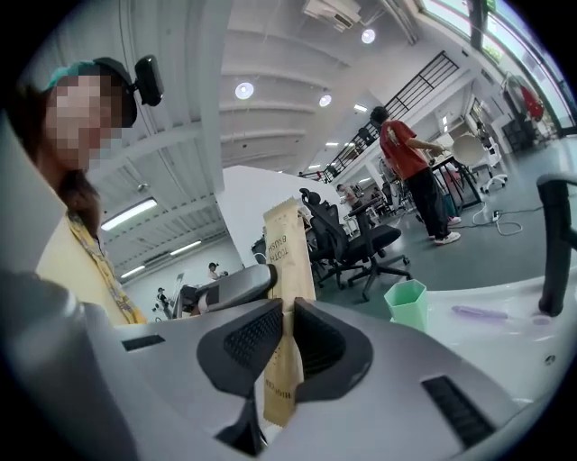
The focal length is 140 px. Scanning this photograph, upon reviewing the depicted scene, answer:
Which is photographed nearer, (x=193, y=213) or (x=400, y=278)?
(x=400, y=278)

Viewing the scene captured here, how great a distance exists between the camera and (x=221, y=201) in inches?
101.48

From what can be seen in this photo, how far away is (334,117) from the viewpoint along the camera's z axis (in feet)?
16.279

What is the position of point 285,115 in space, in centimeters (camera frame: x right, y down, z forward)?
(-19.7, -504.3, 482.8)

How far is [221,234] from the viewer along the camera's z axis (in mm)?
4870

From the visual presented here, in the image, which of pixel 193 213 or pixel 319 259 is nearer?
pixel 319 259

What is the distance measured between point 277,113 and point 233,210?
4.870m

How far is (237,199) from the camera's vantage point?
3041mm

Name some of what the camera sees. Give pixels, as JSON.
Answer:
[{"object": "brown paper packet", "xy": [289, 262]}]

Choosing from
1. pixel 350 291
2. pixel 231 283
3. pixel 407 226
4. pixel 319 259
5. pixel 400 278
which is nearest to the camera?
pixel 231 283

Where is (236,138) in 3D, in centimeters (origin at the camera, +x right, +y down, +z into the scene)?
(-219.1, -388.1, 475.3)

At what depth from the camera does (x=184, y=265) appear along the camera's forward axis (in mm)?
3984

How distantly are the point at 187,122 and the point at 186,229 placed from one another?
11.183ft

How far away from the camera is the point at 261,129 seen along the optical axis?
16.593 feet

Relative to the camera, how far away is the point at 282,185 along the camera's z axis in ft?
12.749

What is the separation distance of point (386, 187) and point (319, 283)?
3.576 metres

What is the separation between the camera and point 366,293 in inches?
37.76

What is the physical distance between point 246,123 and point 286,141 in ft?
7.845
